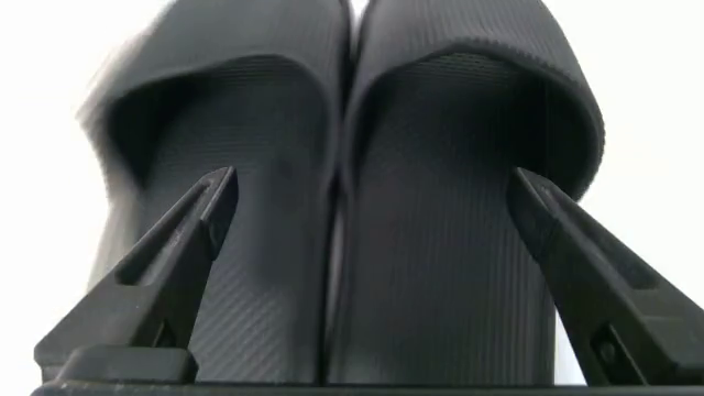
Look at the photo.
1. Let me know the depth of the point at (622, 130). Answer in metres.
0.212
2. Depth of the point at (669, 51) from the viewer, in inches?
8.4
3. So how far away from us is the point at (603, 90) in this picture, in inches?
8.7
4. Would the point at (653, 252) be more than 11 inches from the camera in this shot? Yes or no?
no
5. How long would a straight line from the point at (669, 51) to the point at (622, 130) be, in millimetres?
56
